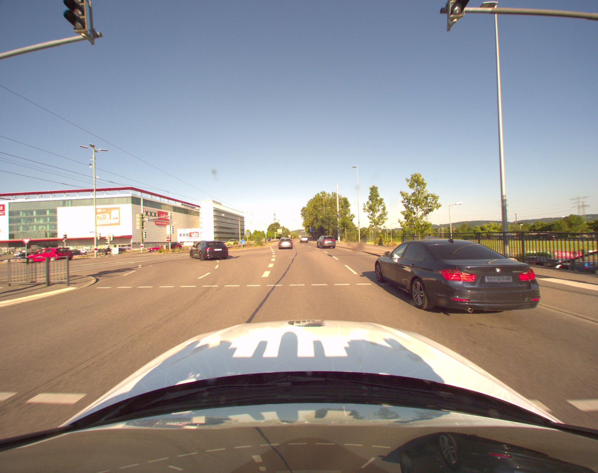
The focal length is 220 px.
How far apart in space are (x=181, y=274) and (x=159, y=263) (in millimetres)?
6743

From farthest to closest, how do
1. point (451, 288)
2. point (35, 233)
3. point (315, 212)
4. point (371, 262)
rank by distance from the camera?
point (315, 212), point (35, 233), point (371, 262), point (451, 288)

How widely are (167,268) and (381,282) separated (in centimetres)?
1144

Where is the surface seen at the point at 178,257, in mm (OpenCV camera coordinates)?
(-11128, 1949, 19967)

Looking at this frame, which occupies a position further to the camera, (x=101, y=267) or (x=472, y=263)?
(x=101, y=267)

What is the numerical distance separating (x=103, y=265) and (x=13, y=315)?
12385 mm

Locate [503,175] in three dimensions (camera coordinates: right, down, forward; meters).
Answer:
(9.47, -2.78, 10.61)

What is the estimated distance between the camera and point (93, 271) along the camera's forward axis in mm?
11463

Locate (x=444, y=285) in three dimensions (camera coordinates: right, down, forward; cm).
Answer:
(239, 83, 379)

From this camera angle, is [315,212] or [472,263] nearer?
[472,263]

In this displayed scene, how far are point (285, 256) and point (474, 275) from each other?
48.1 ft

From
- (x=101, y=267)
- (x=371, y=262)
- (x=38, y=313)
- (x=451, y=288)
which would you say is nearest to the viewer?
(x=451, y=288)

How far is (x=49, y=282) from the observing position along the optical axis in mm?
7728

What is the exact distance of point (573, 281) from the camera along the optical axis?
6315 mm

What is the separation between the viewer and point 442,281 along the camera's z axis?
388 cm

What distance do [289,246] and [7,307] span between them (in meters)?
22.5

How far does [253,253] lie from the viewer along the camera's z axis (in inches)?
860

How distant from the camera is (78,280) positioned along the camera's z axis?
8.62m

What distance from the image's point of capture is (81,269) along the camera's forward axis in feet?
42.0

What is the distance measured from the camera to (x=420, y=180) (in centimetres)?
2031

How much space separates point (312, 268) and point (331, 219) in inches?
1955

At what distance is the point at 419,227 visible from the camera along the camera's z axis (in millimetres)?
20396

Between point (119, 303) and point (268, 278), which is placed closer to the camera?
point (119, 303)
